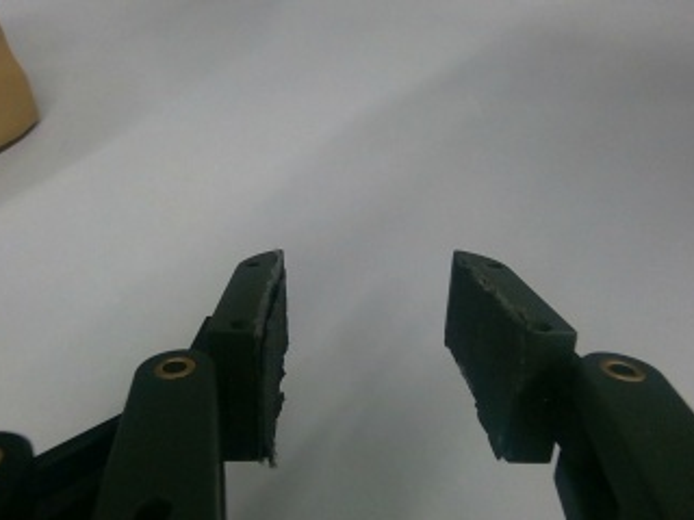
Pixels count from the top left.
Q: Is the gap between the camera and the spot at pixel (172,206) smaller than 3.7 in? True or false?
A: False.
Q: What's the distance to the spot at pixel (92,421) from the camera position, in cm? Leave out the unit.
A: 14.9
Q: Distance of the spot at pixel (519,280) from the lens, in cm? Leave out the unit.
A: 9.0
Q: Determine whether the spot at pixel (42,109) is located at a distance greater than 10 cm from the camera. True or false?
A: True.
